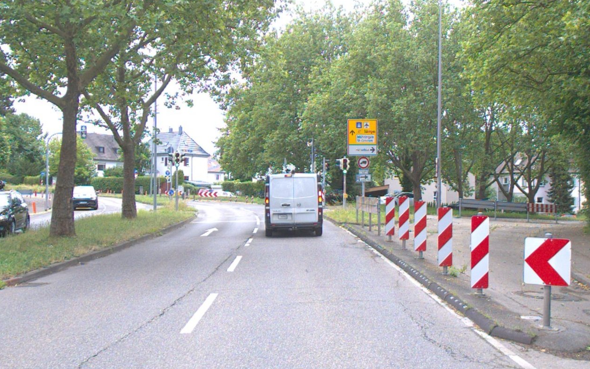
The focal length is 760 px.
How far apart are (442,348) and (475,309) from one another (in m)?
2.10

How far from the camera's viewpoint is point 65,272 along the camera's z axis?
1483 centimetres

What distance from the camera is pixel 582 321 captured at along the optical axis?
9.29m

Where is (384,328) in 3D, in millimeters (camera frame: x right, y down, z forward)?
(989, 1522, 8354)

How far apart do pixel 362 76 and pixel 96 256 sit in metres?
43.0

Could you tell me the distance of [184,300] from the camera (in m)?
10.6

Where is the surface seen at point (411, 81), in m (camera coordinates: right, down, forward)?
(8.11, -6.86, 52.69)

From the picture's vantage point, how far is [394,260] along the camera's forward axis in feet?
51.7

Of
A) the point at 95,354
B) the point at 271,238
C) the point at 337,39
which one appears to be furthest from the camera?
the point at 337,39

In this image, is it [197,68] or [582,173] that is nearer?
[582,173]

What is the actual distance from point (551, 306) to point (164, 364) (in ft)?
19.8

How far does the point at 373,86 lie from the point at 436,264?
126 ft

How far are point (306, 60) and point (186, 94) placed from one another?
3674 cm

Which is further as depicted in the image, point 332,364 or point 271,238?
point 271,238

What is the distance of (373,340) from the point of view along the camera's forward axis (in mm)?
7766

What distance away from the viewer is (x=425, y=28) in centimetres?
5448

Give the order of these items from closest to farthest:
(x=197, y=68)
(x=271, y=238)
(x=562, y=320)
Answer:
(x=562, y=320)
(x=271, y=238)
(x=197, y=68)

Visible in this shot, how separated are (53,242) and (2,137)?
121ft

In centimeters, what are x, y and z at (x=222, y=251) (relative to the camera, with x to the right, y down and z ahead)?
(-181, 160, 1904)

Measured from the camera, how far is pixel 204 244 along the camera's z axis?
2168 centimetres

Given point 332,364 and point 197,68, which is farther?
point 197,68

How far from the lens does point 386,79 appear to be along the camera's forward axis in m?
54.0

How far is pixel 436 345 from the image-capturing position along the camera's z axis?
24.9ft
